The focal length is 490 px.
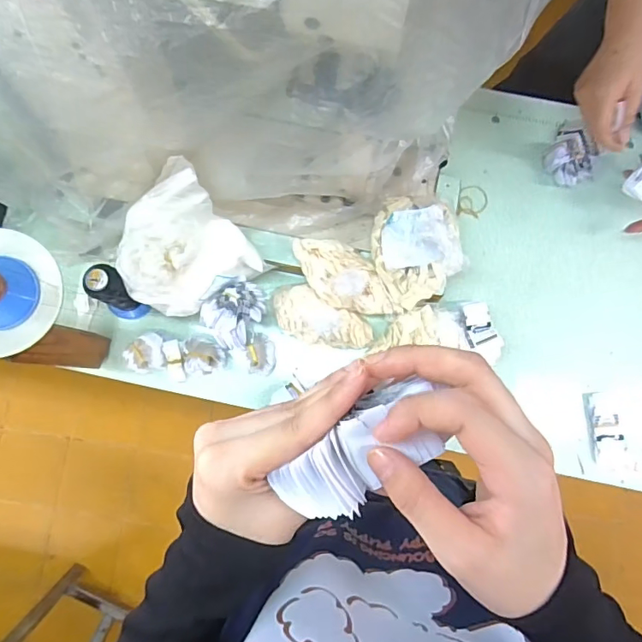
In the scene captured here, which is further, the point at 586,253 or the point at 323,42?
the point at 586,253

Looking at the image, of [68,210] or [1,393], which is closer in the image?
[68,210]

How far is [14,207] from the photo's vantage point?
68.5 centimetres

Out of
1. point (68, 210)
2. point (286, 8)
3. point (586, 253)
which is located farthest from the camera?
point (586, 253)

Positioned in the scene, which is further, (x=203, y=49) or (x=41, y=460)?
(x=41, y=460)

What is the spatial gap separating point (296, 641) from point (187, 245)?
0.439m

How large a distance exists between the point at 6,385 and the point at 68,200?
3.247 ft

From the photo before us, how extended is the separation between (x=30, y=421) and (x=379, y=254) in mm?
1222

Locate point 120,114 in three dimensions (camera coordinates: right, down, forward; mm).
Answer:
(-219, -226, 534)

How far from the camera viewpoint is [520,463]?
7.63 inches

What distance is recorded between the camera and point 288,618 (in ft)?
0.827

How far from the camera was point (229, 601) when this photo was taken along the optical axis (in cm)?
25.0

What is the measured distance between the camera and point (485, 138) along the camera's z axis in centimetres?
72.1

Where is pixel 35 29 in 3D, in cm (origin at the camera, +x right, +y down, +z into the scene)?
(-24.0, -24.5, 41.1)

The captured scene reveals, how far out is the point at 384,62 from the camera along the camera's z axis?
0.404m

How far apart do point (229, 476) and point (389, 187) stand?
20.70 inches

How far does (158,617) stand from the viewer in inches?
10.34

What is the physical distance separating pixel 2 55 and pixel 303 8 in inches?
9.97

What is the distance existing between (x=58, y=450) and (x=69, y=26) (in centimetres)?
126.0

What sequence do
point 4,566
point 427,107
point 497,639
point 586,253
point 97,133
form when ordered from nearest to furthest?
point 497,639 → point 427,107 → point 97,133 → point 586,253 → point 4,566

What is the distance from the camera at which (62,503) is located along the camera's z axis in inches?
53.54

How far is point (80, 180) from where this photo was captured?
58.2cm

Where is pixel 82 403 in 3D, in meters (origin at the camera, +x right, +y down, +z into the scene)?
(-0.681, 0.236, 1.396)
